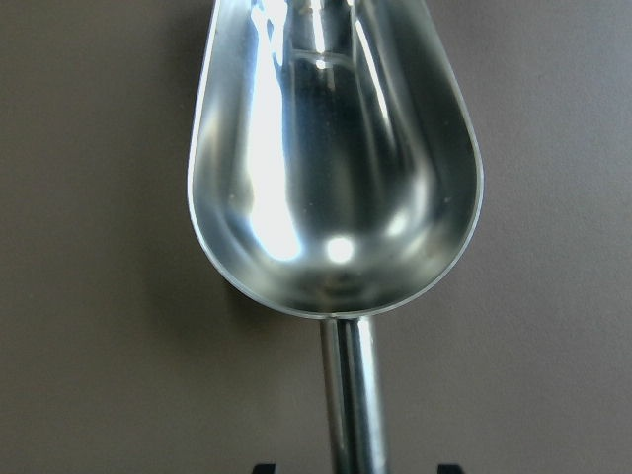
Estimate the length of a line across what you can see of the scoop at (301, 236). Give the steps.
Real size ≈ 8.6 cm
Endpoints: (197, 236), (470, 236)
Size in the image = 470 − 197 = 273 px
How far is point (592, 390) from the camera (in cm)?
18.5
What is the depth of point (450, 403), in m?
0.186
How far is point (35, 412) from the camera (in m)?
0.191
